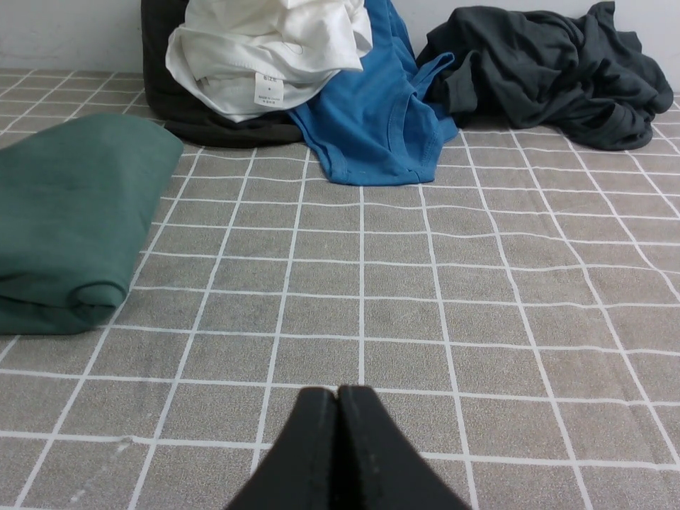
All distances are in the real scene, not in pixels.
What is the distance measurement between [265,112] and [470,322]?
298 mm

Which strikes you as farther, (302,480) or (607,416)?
(607,416)

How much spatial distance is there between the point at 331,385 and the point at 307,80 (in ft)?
1.09

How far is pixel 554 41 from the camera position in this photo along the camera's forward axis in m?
0.61

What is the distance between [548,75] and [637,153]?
4.23 inches

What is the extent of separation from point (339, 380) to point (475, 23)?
1.390 ft

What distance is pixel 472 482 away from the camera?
280 millimetres

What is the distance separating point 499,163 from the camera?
0.57 metres

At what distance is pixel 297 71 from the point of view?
56.3 cm

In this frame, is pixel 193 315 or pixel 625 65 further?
pixel 625 65

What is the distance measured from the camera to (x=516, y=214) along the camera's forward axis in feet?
1.60

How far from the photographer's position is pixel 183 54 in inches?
22.96

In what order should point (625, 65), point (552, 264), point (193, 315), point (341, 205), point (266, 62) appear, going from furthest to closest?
point (625, 65), point (266, 62), point (341, 205), point (552, 264), point (193, 315)

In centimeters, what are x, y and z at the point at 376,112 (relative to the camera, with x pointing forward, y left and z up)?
(58.9, -3.3, 12.9)

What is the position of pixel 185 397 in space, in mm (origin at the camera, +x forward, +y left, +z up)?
(312, 76, -70)

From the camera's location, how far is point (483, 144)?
603mm

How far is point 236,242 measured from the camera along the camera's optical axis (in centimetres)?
43.7

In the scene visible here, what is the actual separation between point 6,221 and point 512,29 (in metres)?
0.47

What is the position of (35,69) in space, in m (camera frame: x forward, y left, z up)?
(0.741, 0.353, 0.216)

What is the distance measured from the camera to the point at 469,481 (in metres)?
0.28

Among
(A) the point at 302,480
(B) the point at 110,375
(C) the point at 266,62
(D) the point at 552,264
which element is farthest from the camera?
(C) the point at 266,62

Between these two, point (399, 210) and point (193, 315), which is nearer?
point (193, 315)

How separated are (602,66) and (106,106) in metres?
0.49
